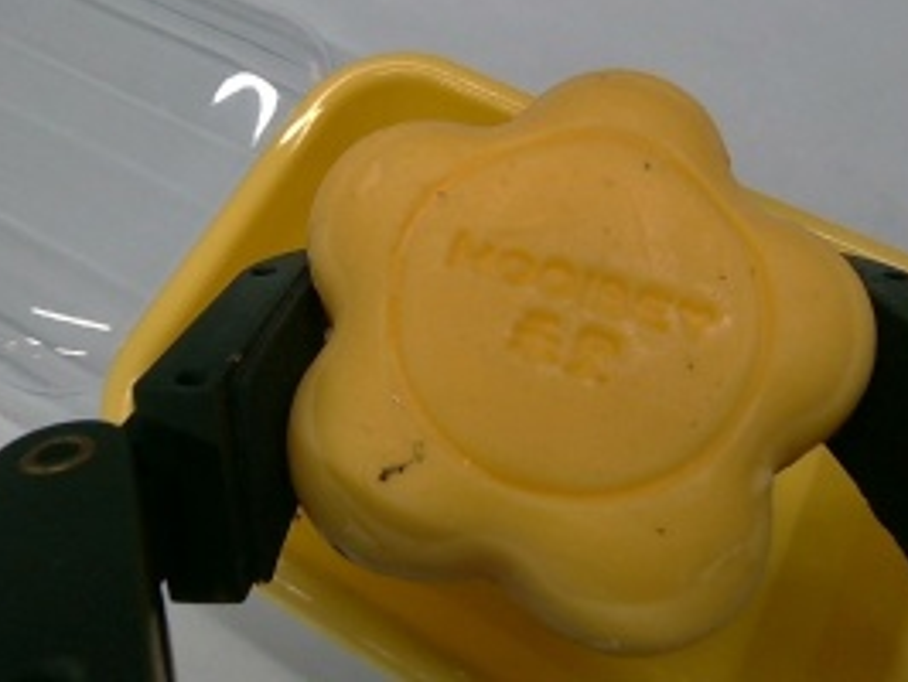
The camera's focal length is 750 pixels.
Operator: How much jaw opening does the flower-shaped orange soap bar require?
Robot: 52 millimeters
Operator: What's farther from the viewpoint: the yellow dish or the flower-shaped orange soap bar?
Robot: the yellow dish
